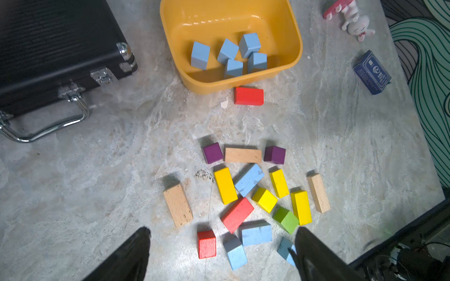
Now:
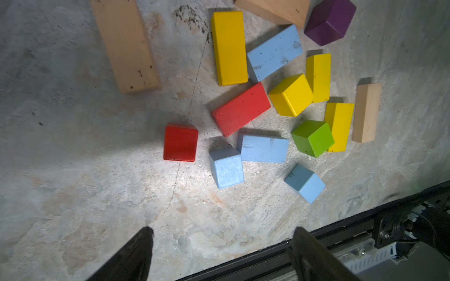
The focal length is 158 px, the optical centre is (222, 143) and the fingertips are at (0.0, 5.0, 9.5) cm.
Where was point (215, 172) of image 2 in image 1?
[229, 259]
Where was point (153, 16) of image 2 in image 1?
[185, 179]
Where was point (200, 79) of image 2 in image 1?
[211, 202]
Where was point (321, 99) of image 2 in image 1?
[284, 194]
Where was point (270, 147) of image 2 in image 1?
[260, 233]
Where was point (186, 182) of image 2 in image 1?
[212, 268]
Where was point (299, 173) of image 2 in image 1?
[285, 245]
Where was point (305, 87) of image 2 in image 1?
[270, 195]
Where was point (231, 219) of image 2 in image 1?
out of view
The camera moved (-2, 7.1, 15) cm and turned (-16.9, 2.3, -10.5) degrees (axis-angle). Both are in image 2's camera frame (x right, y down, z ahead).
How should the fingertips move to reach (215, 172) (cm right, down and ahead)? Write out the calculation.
Match in image 1: (229, 259)
Lens distortion: small, but non-square pixels can throw off triangulation
Estimated depth: about 16.1 cm
Right of the camera: about -0.7 cm
Down from the camera: about 2.8 cm
From the fingertips = (right, down, depth) - fingertips = (-0.7, 2.8, 16.1) - (0.0, 5.0, 9.5) = (-0.7, -2.2, 6.6) cm
Would the fingertips close on that exact spot? no
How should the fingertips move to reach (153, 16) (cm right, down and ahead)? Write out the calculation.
Match in image 1: (185, 179)
Lens distortion: small, but non-square pixels can throw off triangulation
Estimated depth: about 14.3 cm
Right of the camera: about -6.2 cm
Down from the camera: about -10.8 cm
From the fingertips = (right, down, depth) - fingertips = (-6.2, -10.8, 14.3) - (0.0, 5.0, 9.5) = (-6.2, -15.8, 4.8) cm
Would the fingertips close on that exact spot? no
